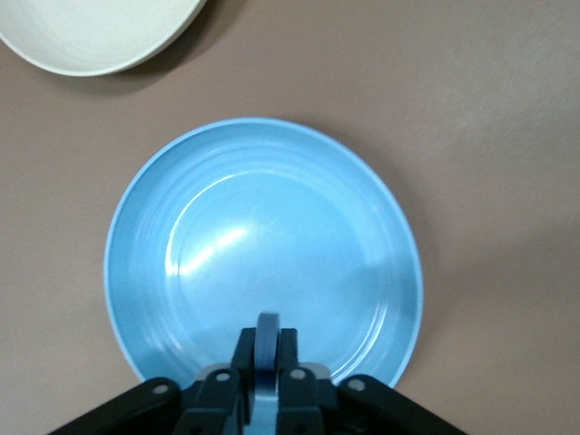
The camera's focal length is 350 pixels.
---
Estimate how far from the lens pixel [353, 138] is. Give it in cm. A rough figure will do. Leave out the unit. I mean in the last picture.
21
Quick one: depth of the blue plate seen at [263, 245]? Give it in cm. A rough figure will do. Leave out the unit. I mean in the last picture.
22
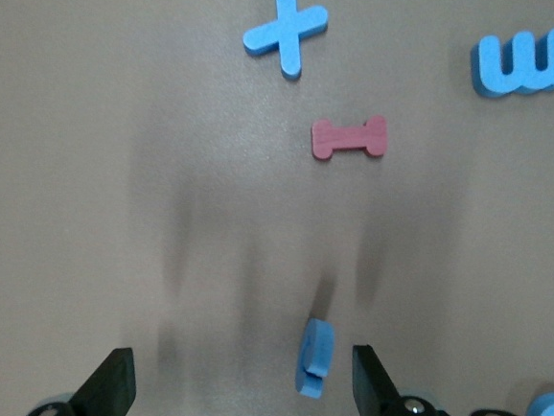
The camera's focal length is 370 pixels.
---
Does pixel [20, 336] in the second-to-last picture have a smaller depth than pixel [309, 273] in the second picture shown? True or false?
False
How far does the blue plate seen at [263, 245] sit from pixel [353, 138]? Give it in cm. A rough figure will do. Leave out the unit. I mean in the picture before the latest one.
9
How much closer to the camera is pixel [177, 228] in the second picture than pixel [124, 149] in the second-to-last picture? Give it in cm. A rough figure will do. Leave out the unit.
8
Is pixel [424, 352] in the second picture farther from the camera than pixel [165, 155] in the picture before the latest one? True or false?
False
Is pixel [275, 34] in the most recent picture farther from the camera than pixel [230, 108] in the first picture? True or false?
False
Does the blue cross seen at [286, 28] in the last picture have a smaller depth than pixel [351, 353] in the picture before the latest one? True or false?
True
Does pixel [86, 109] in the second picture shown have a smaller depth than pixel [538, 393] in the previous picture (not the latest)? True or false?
True
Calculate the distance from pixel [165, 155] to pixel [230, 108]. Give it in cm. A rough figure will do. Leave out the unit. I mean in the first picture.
5
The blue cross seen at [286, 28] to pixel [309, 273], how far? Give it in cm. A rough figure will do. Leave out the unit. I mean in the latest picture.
11
